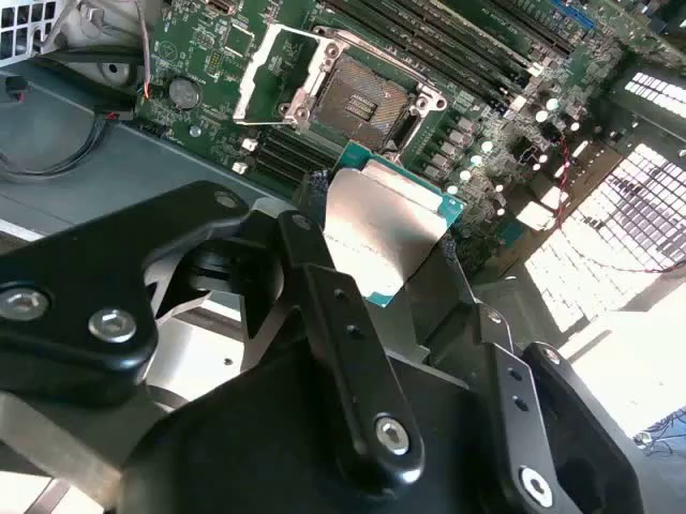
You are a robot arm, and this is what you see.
What's nearer the camera in this picture, the surface at (x=297, y=313) or the cpu cover at pixel (x=273, y=70)? Use a full sentence.
Answer: Between the surface at (x=297, y=313) and the cpu cover at pixel (x=273, y=70), the one more in the foreground is the surface at (x=297, y=313).
What distance is the surface at (x=239, y=199) from the camera at (inches)? Use a full sentence.
Answer: Measured from the camera, the surface at (x=239, y=199) is 4.3 in away.
What's the camera's distance to the surface at (x=494, y=82) (inches)? Use a full sentence.
Answer: Seen from the camera, the surface at (x=494, y=82) lies at a depth of 11.1 in.
Please tell me the depth of the surface at (x=233, y=89) as seen from the camera. Answer in inches. Use a full sentence.
Answer: From where the picture was taken, the surface at (x=233, y=89) is about 11.6 in away.
Which sits in front relative to the camera, the surface at (x=147, y=470) or the surface at (x=511, y=367)? Use a full sentence.
Answer: Of the surface at (x=147, y=470) and the surface at (x=511, y=367), nearest the camera position is the surface at (x=147, y=470).
